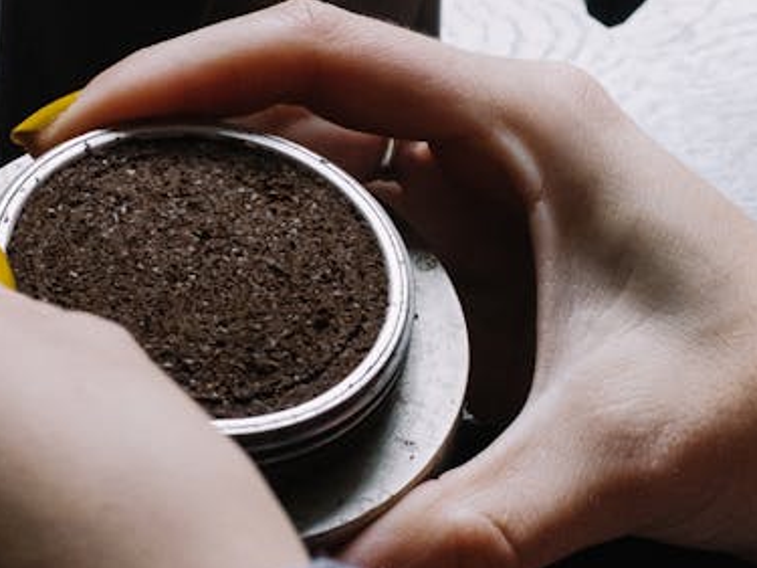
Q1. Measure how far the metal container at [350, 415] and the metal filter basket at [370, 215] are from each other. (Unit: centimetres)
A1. 4.5 centimetres

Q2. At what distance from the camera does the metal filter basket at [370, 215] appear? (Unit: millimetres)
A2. 612 millimetres

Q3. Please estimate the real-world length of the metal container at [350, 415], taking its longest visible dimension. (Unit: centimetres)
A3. 8.3 centimetres

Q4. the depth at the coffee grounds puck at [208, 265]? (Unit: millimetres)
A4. 601 millimetres

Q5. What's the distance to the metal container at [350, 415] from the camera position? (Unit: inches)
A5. 22.8 inches

